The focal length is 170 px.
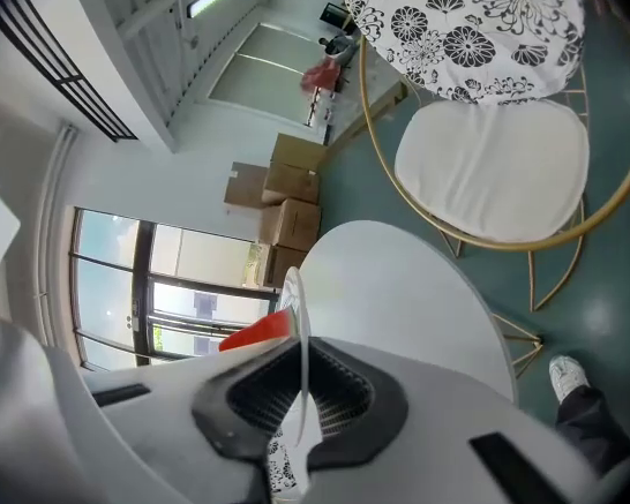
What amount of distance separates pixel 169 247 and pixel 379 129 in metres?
3.332

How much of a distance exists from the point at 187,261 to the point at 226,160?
1.777 meters

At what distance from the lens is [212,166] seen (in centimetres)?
232.5

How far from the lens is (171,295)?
238.5 centimetres

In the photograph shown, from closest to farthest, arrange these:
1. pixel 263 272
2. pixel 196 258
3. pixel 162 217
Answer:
pixel 263 272
pixel 162 217
pixel 196 258

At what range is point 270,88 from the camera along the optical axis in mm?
2626

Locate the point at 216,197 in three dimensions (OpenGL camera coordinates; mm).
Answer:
(-1514, 835, -2395)

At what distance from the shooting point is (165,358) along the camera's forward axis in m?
2.210

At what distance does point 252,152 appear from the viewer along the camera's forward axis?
2.532 metres

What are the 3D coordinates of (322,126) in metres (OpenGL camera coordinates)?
(0.163, 2.413, -2.923)

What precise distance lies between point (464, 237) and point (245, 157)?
9.954ft

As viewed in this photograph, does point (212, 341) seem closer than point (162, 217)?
No

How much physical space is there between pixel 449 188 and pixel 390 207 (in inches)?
31.04

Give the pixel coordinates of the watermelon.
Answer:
(257,330)

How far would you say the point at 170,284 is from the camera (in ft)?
7.775

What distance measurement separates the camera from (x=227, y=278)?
9.073ft

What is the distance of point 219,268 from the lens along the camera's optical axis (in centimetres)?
270.9

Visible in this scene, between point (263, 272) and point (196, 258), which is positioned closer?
point (263, 272)
